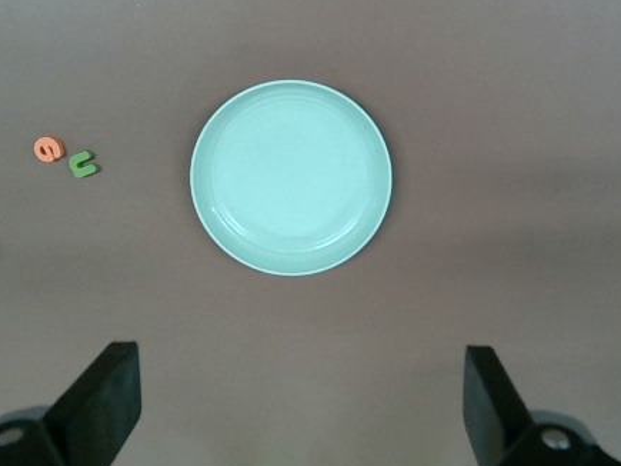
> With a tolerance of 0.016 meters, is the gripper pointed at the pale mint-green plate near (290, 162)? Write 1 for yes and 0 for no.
0
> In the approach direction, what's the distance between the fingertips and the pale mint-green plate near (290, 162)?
Approx. 40.1 centimeters
